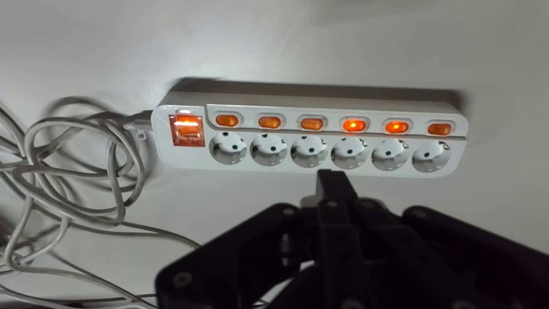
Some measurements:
[INFO] camera range to the long white plastic adaptor at (333, 122): 31.1 cm
[INFO] the point at (13, 116) camera range: 35.3 cm
[INFO] greater camera distance (the point at (480, 242), the point at (10, 265)): The point at (10, 265)
[INFO] sensor-to-point at (180, 39) distance: 30.6 cm
